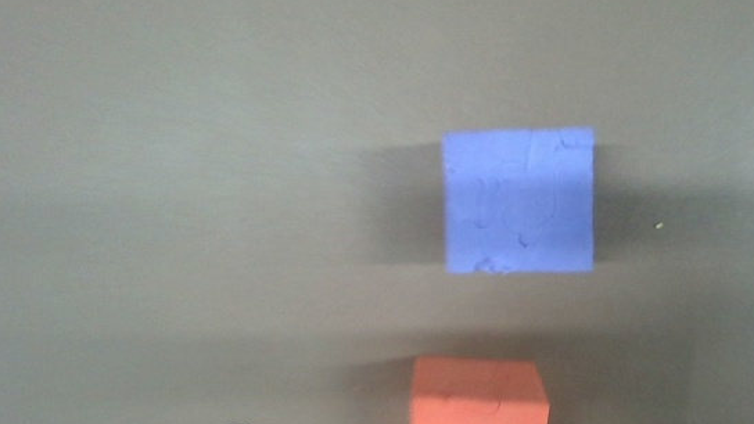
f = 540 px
need width of the purple block near (517, 184)
Answer: Roughly 6.2 cm.
What's the camera's distance to the orange block near (480, 410)?
Answer: It's 23.6 cm away.
How far does the purple block near (517, 184) lie from the point of view of this shot?
Answer: It's about 22.7 cm away.
